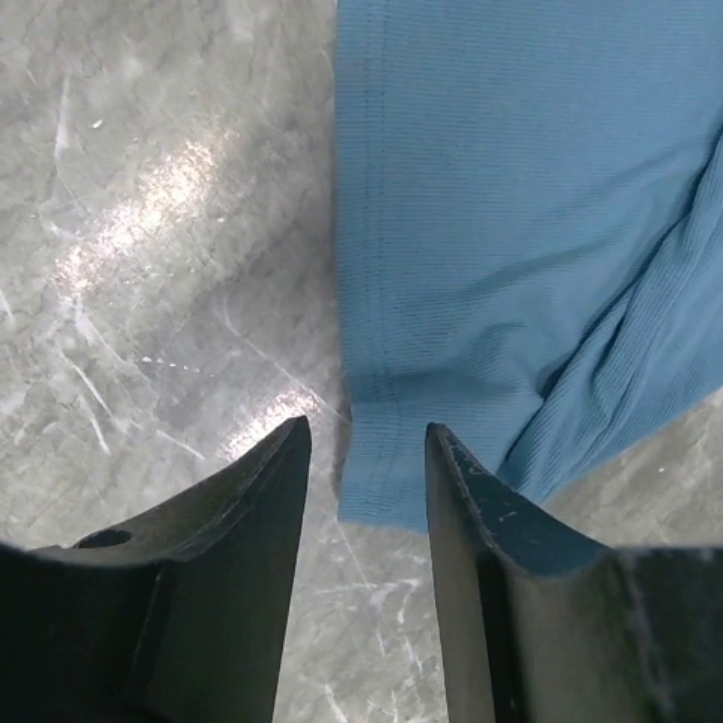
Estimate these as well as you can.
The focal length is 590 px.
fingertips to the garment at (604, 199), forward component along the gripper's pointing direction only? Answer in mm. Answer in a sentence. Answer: Counting only the direction the gripper points, the garment is ahead of the jaw tips by 104 millimetres.
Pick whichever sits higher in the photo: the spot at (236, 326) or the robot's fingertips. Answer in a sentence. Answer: In the photo, the spot at (236, 326) appears higher than the robot's fingertips.
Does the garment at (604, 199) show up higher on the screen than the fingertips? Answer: Yes.
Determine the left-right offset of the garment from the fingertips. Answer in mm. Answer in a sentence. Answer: Taken left-right from the claw, the garment is located 84 millimetres right.
